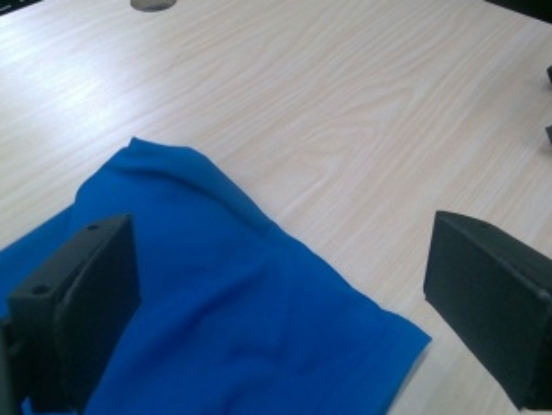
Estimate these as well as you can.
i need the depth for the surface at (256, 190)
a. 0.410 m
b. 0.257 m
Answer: b
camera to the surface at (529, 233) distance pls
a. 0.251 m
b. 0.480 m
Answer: a
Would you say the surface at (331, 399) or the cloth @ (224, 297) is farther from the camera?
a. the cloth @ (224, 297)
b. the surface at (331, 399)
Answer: a
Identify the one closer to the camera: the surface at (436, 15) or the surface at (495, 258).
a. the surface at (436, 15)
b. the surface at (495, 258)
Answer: b
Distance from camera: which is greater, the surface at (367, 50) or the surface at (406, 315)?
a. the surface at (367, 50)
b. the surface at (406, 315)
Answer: a
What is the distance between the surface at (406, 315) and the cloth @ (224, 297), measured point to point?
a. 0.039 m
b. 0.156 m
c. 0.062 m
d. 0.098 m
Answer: d
